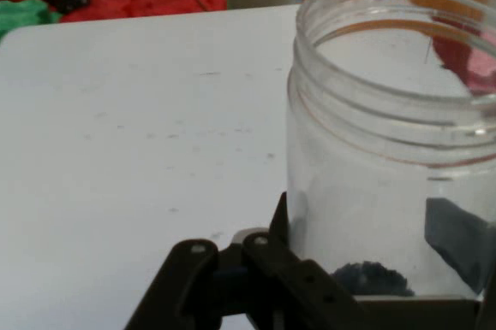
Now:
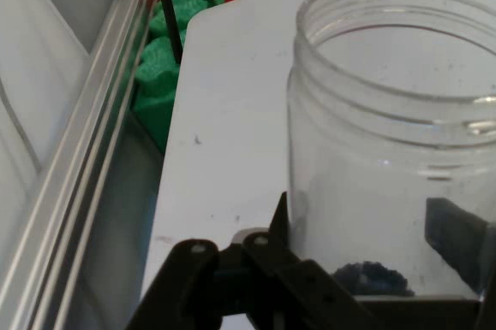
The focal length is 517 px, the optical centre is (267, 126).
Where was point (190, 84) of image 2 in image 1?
out of view
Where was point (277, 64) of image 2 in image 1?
[78, 99]
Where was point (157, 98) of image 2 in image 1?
out of view
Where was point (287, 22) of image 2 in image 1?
[103, 58]
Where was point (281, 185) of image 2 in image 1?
[36, 225]
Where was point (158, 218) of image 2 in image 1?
out of view
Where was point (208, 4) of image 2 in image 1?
[40, 21]
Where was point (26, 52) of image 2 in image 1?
out of view
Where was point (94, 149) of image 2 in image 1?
out of view
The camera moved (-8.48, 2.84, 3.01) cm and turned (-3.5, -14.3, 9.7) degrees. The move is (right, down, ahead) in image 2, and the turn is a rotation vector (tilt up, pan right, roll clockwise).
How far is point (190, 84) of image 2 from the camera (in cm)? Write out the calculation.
Match in image 1: out of view, so can't triangulate
Depth by eye ≈ 66.6 cm
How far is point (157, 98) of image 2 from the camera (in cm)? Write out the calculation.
Match in image 1: out of view, so can't triangulate
Depth by eye ≈ 83.6 cm
